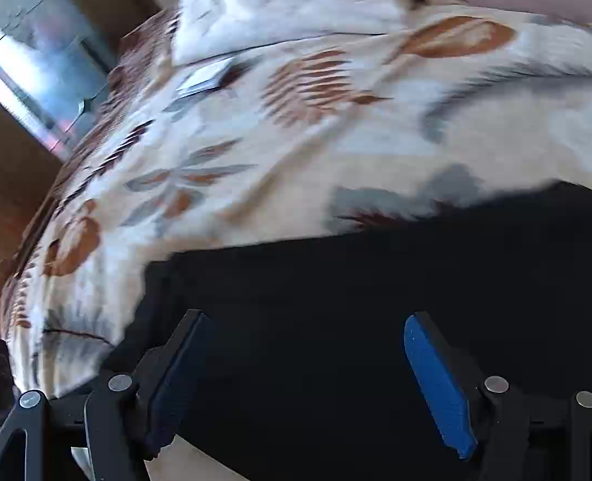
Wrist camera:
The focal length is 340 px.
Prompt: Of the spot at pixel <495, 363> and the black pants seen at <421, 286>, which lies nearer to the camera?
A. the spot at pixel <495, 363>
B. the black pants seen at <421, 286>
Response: A

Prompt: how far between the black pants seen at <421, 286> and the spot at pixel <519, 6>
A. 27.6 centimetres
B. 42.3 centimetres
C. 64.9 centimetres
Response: B

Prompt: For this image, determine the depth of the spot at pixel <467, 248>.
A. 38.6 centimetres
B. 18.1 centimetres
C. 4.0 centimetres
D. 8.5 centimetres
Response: B

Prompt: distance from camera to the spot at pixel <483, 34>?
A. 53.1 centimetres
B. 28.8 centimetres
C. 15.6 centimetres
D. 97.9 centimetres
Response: B

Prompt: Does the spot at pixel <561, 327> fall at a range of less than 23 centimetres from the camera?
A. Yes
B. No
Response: A

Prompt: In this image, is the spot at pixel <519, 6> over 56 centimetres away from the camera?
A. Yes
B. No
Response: B

